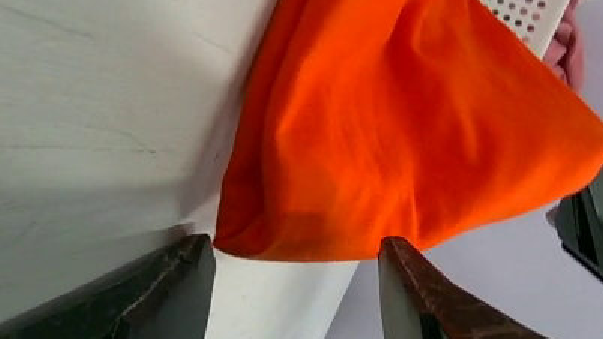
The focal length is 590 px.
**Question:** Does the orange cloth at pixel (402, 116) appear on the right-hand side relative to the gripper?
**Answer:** Yep

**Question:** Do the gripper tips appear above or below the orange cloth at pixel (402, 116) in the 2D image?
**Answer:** Below.

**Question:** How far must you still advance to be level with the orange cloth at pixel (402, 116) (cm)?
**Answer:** Approximately 6.3 centimetres.

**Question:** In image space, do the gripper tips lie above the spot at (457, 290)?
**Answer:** Yep.

